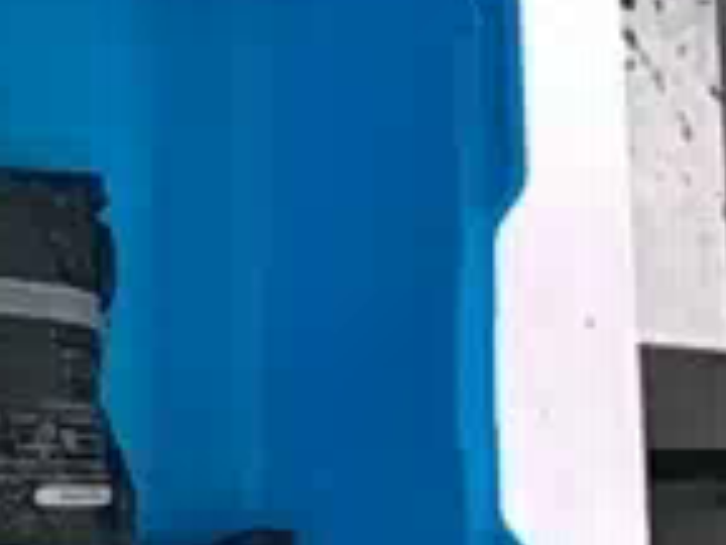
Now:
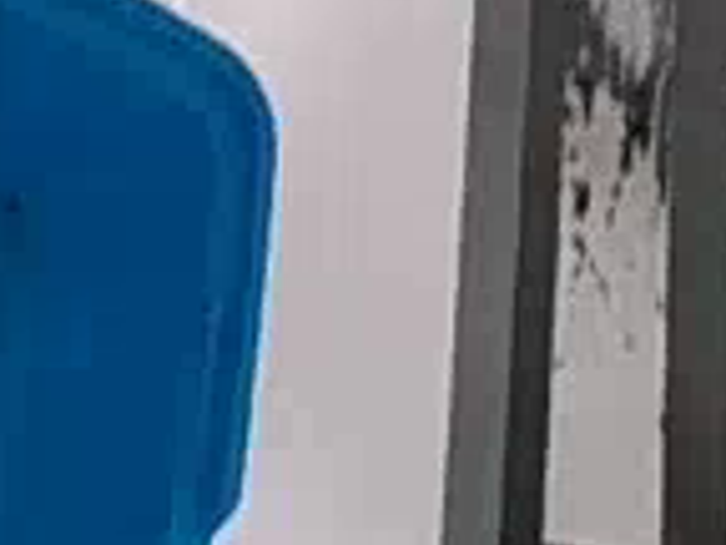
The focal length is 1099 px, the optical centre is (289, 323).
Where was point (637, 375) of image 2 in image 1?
[699, 166]
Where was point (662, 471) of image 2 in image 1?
out of view
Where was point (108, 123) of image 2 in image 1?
out of view
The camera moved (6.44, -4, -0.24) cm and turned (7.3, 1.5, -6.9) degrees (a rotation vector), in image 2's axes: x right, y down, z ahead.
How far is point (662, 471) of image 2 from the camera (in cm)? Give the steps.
Same point in image 1: out of view, so can't triangulate
Estimated depth ≈ 209.2 cm
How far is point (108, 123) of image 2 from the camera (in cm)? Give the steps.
Same point in image 1: out of view, so can't triangulate
Estimated depth ≈ 29.0 cm
